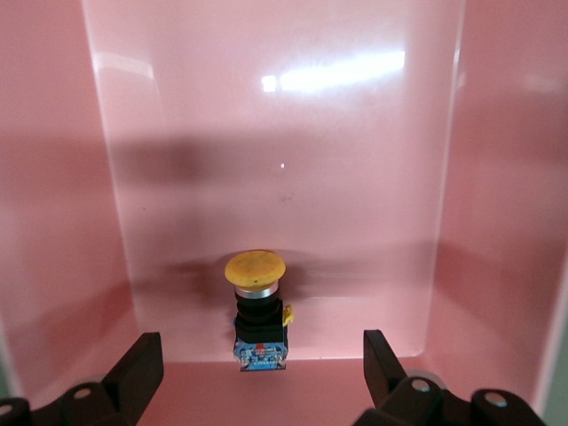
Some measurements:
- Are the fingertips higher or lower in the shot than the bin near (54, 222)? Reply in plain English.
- In the shot, the fingertips appear lower than the bin near (54, 222).
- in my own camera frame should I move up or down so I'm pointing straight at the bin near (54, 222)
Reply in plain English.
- It's up.
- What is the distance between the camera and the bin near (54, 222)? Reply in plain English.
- It's about 17.9 centimetres away.
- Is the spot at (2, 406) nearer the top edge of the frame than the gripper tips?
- No.
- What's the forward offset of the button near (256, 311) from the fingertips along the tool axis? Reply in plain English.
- Estimated 5.4 centimetres.
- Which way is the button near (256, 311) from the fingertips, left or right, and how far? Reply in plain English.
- 0.7 centimetres left or so.
